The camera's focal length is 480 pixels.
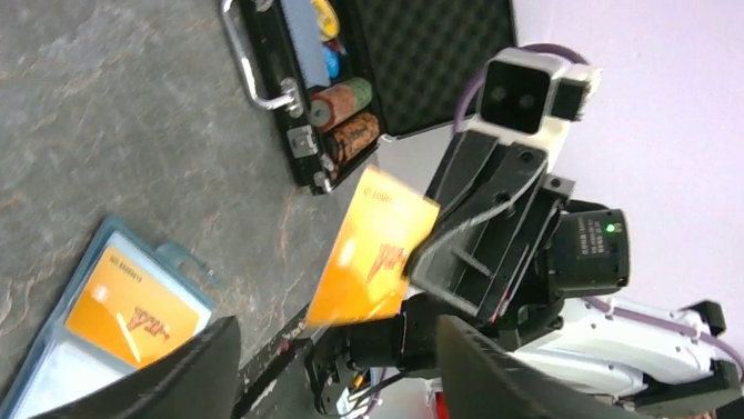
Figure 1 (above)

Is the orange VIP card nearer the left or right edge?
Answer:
left
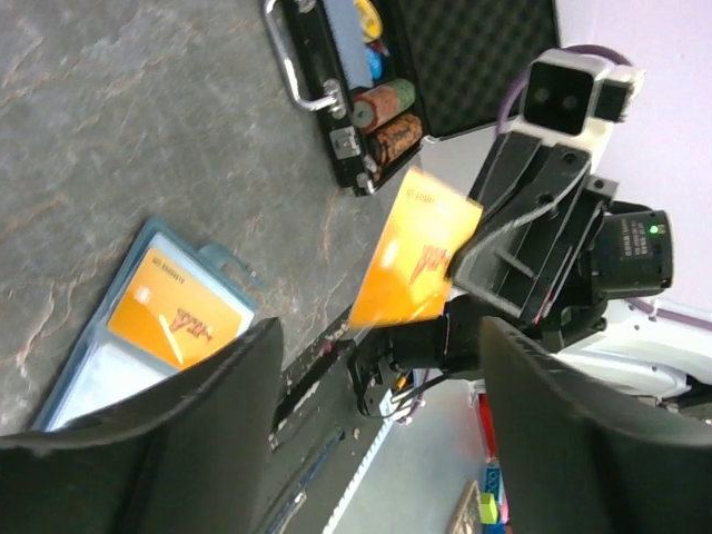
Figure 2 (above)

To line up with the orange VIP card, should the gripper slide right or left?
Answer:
left
